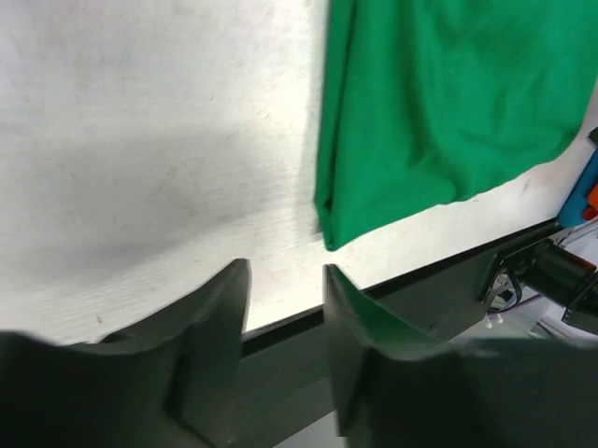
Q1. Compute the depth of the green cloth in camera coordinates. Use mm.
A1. 180 mm.

